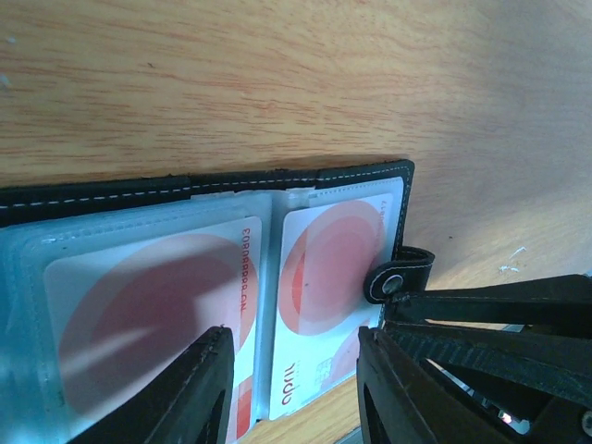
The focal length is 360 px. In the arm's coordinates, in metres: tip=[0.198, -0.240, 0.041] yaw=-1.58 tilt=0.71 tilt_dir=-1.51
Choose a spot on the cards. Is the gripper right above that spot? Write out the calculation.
Cards: at (328, 268)
Spot straight below the gripper: (249, 308)
Offset right in the image ≈ 0.034 m
Offset up in the image ≈ 0.002 m
Image right, in the arm's axes = (cos(yaw), sin(yaw)) = (cos(-1.58), sin(-1.58)) = (-0.009, -1.000)
Image up, in the arm's axes = (-sin(yaw), cos(yaw)) = (1.000, -0.009)
Move = offset right · image right + offset up · image up = 0.034 · (-0.009, -1.000) + 0.002 · (1.000, -0.009) = (0.002, -0.034) m
Goal = tip + move = (0.198, -0.240) + (0.002, -0.034) = (0.200, -0.274) m
Distance to move = √(0.002² + (-0.034)²) = 0.034 m
Lined up (within 0.02 m)? 0.034 ≥ 0.02, so no
